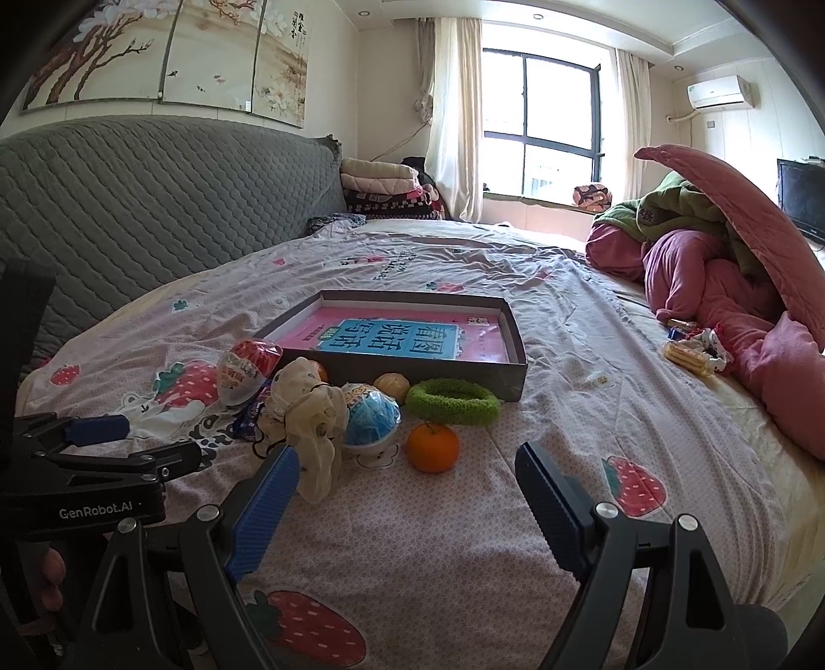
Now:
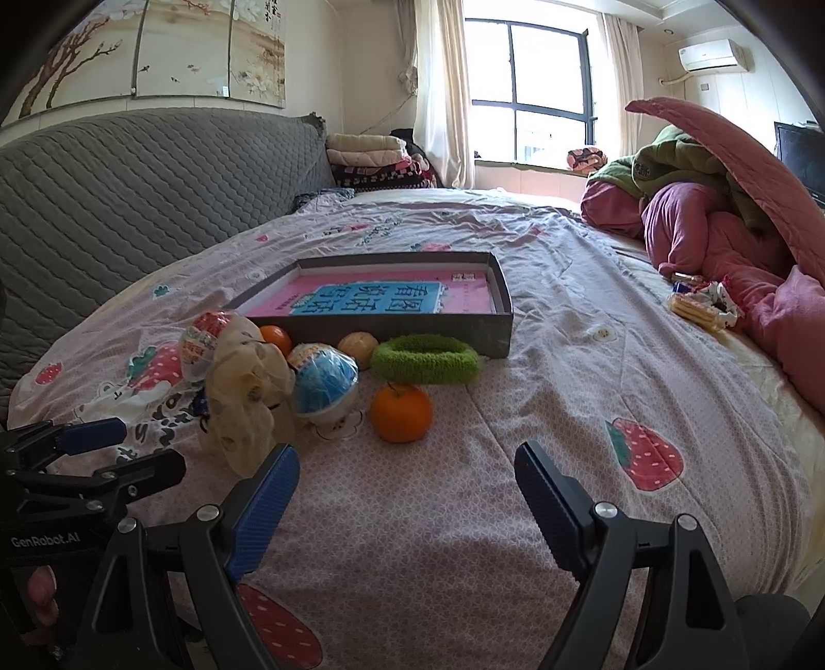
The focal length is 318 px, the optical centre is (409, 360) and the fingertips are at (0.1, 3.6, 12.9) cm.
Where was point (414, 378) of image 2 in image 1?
[447, 419]
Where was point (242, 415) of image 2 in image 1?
[315, 449]
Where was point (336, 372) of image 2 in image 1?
[384, 412]
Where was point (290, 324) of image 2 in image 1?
[325, 359]
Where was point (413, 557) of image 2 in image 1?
[450, 565]
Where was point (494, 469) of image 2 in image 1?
[510, 496]
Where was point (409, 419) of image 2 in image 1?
[441, 453]
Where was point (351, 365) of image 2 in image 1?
[394, 405]
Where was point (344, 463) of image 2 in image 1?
[385, 488]
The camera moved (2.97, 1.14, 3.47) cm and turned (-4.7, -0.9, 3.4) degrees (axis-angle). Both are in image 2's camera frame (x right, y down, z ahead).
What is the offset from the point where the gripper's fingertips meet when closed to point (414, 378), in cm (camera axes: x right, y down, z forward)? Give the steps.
Match in image 1: (447, 419)
Lens distortion: small
With the camera's turn undone = (447, 419) rotated by (4.7, 0.9, -3.4) degrees = (454, 390)
Shift in x = 454 - 414 = 40 px
Pixels from centre = 454 - 409 = 45 px
Depth = (focal length × move right - pixels from centre × move ahead) / shift = (318 × 2.97 - 45 × 3.47) / 40 = (944.46 - 156.15) / 40 = 788.31 / 40 = 19.7 cm
Right of the camera = (x - centre x) × depth / focal length = (414 - 409) × 19.7 / 318 = 0.3 cm
Down from the camera = (y - centre y) × depth / focal length = (378 - 360) × 19.7 / 318 = 1.1 cm
Offset = (right, down, depth) - fingertips = (0.3, 1.1, 19.7) - (0.1, 3.6, 12.9) = (0.2, -2.5, 6.8) cm
Between the fingers? no
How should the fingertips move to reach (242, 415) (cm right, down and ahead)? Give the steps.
Match in image 1: (315, 449)
Lens distortion: too large to triangulate
Depth by eye ≈ 12.6 cm
Right of the camera ≈ -7.5 cm
Down from the camera ≈ 2.4 cm
Offset = (right, down, depth) - fingertips = (-7.5, 2.4, 12.6) - (0.1, 3.6, 12.9) = (-7.6, -1.2, -0.3) cm
Between the fingers? no
